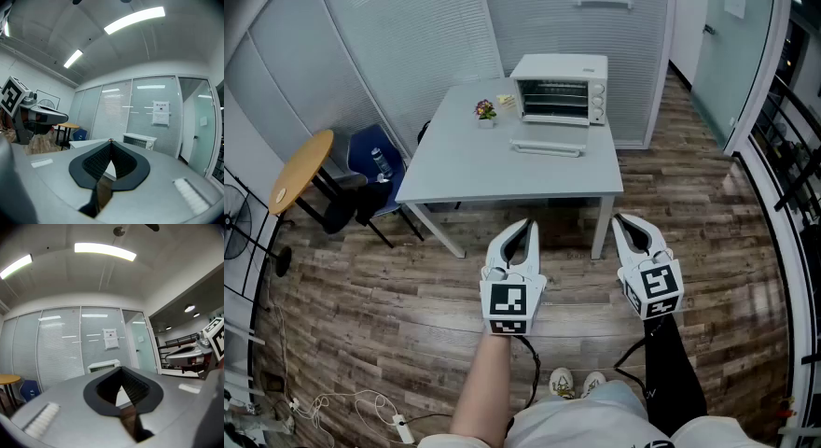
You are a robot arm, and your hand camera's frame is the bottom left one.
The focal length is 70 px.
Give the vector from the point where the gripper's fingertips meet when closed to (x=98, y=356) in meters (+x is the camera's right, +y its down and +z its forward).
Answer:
(-0.307, 0.359, 1.222)

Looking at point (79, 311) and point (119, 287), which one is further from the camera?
point (119, 287)

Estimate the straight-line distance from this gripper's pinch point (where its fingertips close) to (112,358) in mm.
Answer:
1352

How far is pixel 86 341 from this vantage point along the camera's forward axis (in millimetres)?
1348

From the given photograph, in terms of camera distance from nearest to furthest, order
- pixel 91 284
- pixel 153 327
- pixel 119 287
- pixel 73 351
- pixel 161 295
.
pixel 73 351
pixel 161 295
pixel 91 284
pixel 119 287
pixel 153 327

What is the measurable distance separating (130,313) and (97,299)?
1065 mm

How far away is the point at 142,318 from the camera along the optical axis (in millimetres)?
2098

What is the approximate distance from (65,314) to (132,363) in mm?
1967

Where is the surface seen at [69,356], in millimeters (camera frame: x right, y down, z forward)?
(-844, 399, 1172)

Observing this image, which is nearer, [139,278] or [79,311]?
[79,311]

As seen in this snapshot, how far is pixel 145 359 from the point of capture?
204.7 cm

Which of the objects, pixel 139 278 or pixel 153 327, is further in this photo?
pixel 153 327

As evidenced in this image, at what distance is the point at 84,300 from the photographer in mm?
1579

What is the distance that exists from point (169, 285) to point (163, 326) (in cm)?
420.0

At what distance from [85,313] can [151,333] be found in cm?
200.6

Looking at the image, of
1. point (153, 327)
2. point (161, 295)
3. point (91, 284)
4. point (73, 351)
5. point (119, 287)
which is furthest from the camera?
point (153, 327)

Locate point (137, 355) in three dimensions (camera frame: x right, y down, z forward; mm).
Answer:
(948, 750, 2344)

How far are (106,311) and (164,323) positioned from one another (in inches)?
198.04

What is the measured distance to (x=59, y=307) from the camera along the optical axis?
52.49 inches

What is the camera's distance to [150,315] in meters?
1.978

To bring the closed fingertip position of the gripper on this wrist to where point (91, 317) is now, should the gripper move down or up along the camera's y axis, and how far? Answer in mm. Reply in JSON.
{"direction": "up", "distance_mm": 502}

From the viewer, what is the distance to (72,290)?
156.2 cm

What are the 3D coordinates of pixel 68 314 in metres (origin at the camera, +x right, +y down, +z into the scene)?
(-1.015, -0.488, 1.381)

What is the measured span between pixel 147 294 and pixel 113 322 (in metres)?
1.788

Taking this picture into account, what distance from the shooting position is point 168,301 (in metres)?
1.273

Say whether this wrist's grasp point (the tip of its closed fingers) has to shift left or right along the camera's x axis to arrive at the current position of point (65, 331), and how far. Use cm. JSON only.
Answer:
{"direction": "left", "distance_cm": 100.4}

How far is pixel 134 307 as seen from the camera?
1.974m
